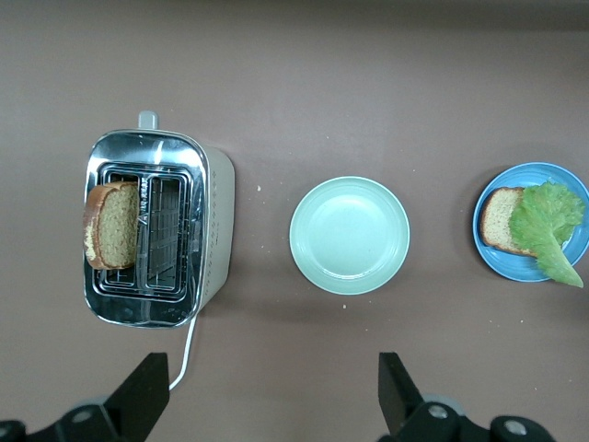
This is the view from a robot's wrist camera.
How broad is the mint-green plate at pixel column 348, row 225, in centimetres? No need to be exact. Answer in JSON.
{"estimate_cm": 20}
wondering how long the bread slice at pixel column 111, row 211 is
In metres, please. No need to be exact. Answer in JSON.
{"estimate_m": 0.10}
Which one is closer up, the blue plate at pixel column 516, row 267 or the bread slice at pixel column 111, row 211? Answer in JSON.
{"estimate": "bread slice"}
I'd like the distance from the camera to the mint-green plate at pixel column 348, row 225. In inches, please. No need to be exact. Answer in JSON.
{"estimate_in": 24}
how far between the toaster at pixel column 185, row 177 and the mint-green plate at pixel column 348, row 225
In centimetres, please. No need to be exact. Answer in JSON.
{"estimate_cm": 29}
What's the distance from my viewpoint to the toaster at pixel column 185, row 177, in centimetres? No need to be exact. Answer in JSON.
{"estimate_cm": 43}
